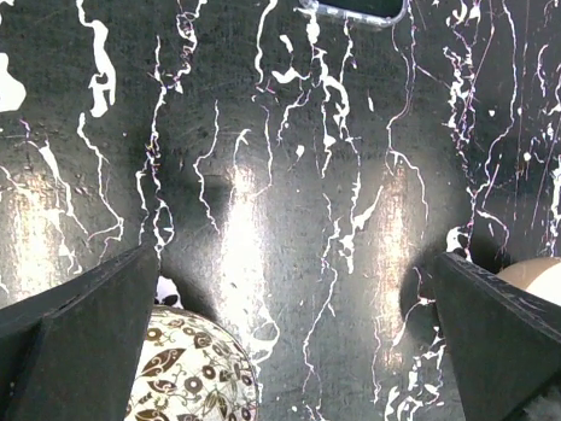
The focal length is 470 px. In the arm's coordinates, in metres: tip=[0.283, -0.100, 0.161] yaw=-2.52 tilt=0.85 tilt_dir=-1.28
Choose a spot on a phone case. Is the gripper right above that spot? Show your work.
Phone case: at (329, 11)
Where the gripper would land: (215, 211)
Offset right in the image ≈ 0.071 m
Offset up in the image ≈ 0.126 m
Image right, in the arm's axes = (cos(yaw), sin(yaw)) = (cos(-2.52), sin(-2.52)) = (-0.813, -0.582)
Image up, in the arm's axes = (-sin(yaw), cos(yaw)) = (0.582, -0.813)
Move = offset right × image right + offset up × image up = 0.071 × (-0.813, -0.582) + 0.126 × (0.582, -0.813) = (0.016, -0.144) m
Target = tip + move = (0.283, -0.100) + (0.016, -0.144) = (0.299, -0.244) m
Distance to move = √(0.016² + (-0.144)²) = 0.145 m
Lined up (within 0.02 m)? 0.145 ≥ 0.02, so no
